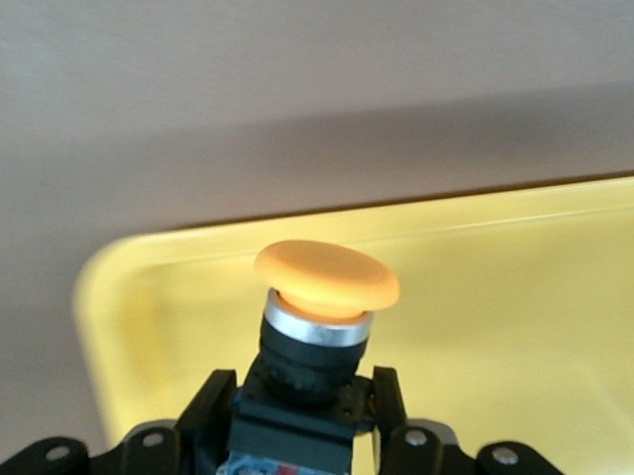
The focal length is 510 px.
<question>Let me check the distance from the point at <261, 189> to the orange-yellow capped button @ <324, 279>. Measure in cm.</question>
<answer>It's about 12 cm.</answer>
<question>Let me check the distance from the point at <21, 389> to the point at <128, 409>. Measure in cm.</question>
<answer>It's about 7 cm.</answer>
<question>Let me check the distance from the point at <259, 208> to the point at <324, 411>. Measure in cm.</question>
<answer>It's about 13 cm.</answer>
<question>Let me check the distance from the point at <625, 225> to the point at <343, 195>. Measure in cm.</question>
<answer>It's about 15 cm.</answer>
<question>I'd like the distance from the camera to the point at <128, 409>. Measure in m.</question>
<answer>About 0.25 m.</answer>
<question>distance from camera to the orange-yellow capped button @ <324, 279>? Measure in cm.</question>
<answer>Close to 13 cm.</answer>
